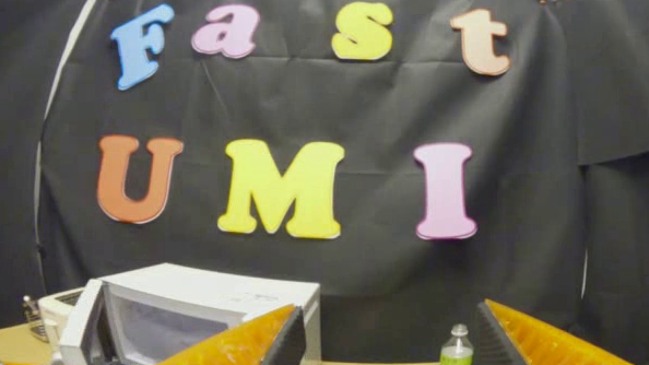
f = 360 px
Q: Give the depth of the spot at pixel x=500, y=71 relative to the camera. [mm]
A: 951 mm.
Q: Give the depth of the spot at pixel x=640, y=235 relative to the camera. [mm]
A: 595 mm.
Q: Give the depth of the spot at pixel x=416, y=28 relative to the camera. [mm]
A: 1017 mm.
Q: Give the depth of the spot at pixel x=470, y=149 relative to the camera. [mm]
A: 936 mm.
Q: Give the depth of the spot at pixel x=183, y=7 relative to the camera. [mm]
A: 1069 mm.
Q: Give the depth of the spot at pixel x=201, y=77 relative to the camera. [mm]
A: 1046 mm.
